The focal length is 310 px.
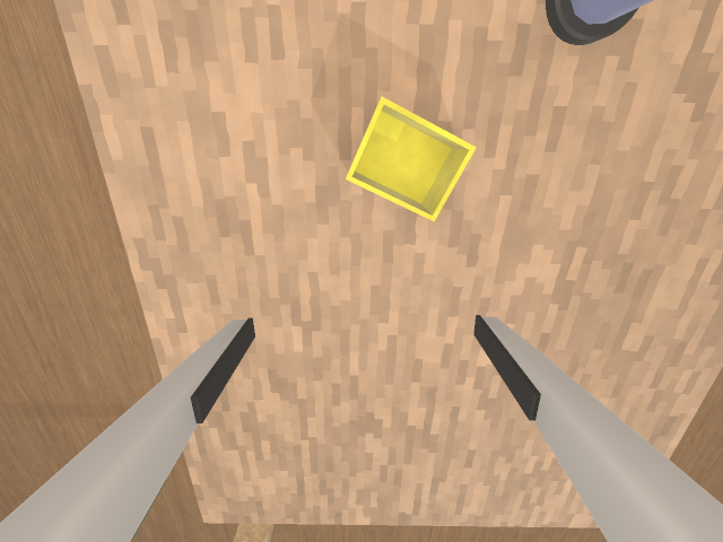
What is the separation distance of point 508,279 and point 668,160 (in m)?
0.228

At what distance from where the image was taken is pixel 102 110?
1.186 ft

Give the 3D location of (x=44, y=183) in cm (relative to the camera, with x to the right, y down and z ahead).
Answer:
(-117.1, -32.4, 116.4)

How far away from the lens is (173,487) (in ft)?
5.993

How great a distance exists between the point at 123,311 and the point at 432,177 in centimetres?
152.3

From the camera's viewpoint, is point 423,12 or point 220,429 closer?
point 423,12

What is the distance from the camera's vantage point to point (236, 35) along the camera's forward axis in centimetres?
33.4

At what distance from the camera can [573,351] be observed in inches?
19.36

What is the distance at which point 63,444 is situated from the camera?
5.548 ft

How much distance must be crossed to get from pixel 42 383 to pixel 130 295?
741 millimetres

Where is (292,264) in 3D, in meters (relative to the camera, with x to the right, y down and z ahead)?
(-0.096, -0.009, 0.435)

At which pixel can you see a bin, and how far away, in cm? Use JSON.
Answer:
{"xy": [409, 159], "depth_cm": 37.9}

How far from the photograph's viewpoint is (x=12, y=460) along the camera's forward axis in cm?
173.9

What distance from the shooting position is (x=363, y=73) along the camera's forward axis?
1.140 feet

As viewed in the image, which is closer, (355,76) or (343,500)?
(355,76)

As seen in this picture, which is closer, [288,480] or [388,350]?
[388,350]

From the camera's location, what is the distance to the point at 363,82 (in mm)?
351

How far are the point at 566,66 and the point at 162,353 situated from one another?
66.1 cm
